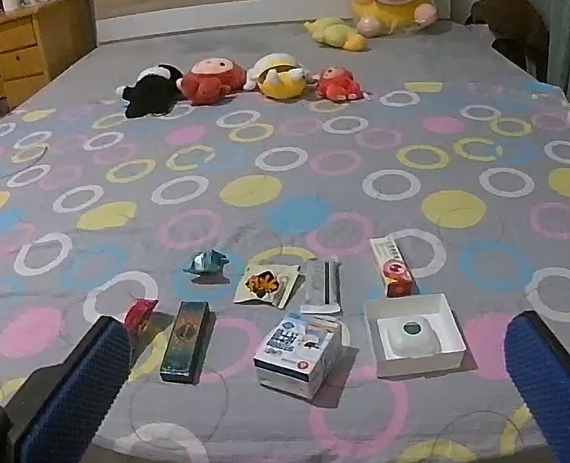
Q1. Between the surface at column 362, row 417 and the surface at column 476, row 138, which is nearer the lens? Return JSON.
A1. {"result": "surface at column 362, row 417"}

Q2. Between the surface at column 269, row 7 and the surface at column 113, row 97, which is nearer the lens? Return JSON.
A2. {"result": "surface at column 113, row 97"}

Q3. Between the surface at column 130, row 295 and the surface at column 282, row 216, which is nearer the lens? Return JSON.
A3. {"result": "surface at column 130, row 295"}

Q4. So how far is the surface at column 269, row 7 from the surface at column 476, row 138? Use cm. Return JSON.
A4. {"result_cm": 144.3}

